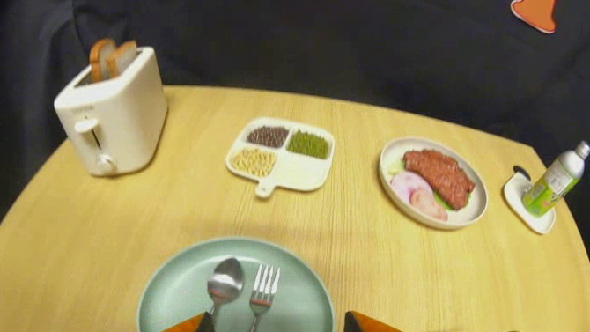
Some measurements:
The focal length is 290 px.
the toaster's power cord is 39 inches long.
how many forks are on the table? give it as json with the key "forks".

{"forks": 1}

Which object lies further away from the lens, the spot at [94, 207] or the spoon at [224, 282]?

the spot at [94, 207]

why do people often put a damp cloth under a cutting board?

it keeps the board from sliding around while you chop.

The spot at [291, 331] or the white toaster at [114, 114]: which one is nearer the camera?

the spot at [291, 331]

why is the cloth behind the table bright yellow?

it isn't yellow, the cloth behind the table is black.

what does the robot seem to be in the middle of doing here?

setting up or serving a meal

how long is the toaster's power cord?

the toaster's power cord is 39 inches long.

